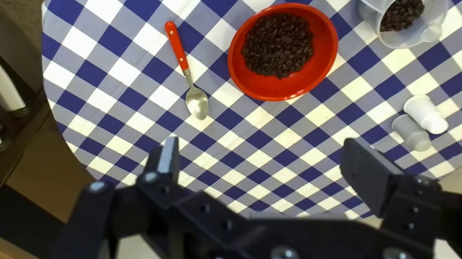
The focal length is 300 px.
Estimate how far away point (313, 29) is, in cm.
45.6
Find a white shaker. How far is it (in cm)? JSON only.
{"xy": [425, 114], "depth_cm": 51.6}
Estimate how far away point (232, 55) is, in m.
0.445
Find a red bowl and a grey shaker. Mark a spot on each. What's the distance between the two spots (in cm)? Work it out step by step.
Red bowl: pixel (322, 69), depth ≈ 46.5 cm
Grey shaker: pixel (411, 131), depth ≈ 53.6 cm
Offset in the image plane ≈ 21.4 cm
Depth offset = 53.6 - 46.5 = 7.1 cm
Straight-line distance = √(offset in the image plane² + depth offset²) = √(21.4² + 7.1²) = 22.5 cm
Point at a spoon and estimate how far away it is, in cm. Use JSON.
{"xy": [191, 83], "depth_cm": 53.1}
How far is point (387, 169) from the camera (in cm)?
12.7
